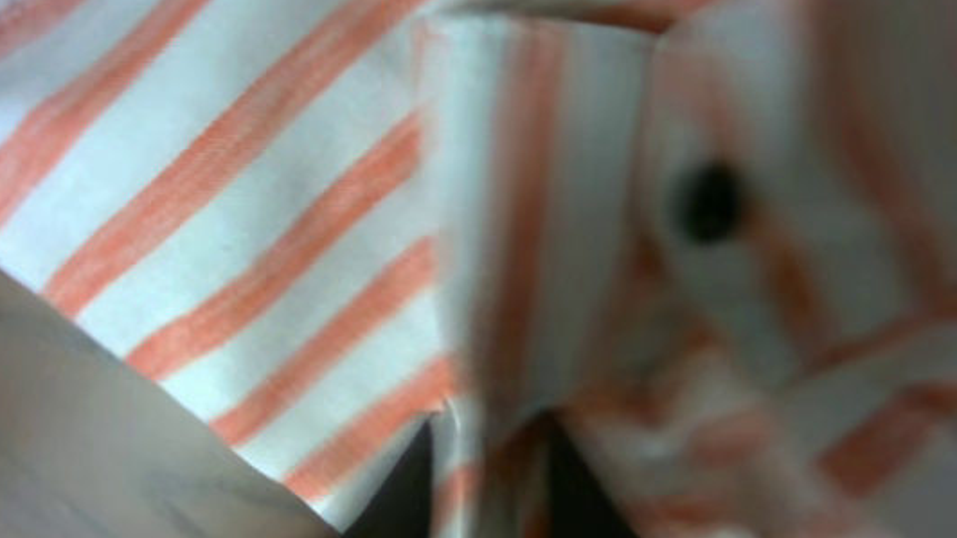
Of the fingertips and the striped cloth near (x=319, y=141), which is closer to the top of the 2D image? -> The striped cloth near (x=319, y=141) is closer to the top edge than the fingertips.
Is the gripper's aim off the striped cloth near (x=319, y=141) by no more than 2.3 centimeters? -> No.
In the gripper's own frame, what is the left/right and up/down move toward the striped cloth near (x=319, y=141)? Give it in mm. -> It's 35 millimeters left and 40 millimeters up in the gripper's frame.
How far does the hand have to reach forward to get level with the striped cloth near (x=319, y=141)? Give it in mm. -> That'd be 43 millimeters.
